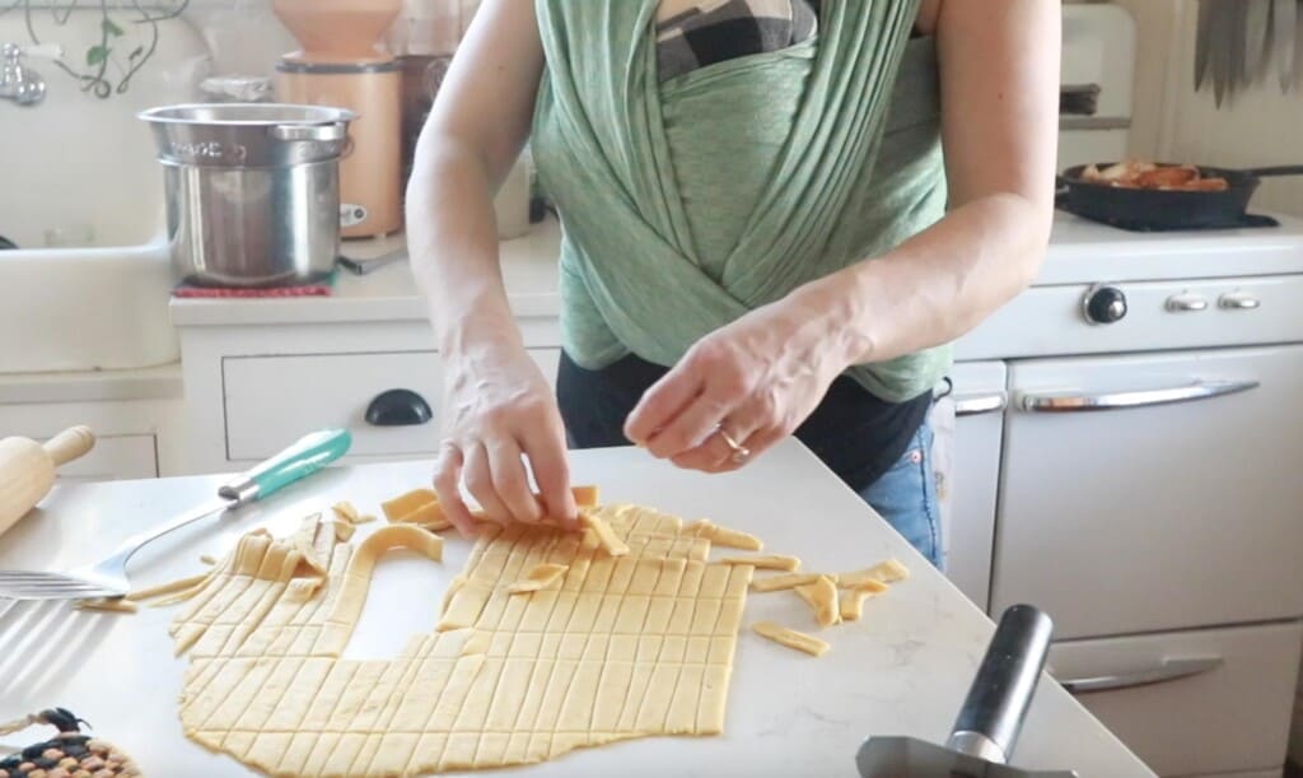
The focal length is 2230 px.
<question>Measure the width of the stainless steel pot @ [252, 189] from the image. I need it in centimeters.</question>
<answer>I'd say 26.8 centimeters.</answer>
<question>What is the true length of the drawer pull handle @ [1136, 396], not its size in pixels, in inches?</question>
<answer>12.0 inches.</answer>
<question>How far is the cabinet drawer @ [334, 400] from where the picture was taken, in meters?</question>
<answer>Its depth is about 2.717 meters.</answer>
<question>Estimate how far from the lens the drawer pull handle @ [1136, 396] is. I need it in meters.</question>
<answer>Depth: 2.879 meters.</answer>
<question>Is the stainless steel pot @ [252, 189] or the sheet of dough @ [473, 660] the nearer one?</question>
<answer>The closer one is the sheet of dough.</answer>
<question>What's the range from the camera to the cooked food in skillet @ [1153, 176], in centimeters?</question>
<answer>Around 302.9 centimeters.</answer>
